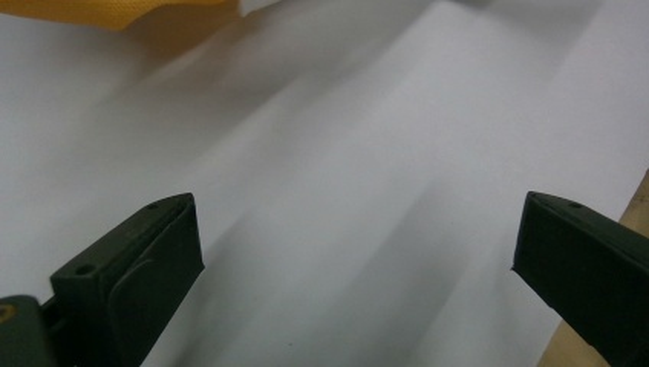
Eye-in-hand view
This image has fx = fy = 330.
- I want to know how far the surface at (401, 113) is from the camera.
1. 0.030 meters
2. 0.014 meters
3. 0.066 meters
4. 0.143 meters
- 4
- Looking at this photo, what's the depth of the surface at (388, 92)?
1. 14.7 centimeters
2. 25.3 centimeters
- 1
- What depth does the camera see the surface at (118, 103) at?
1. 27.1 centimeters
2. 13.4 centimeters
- 2
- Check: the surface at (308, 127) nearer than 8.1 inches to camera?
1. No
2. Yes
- 2
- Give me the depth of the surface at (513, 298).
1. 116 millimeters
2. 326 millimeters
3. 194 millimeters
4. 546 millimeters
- 1
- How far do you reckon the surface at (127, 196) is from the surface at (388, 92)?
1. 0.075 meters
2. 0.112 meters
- 2
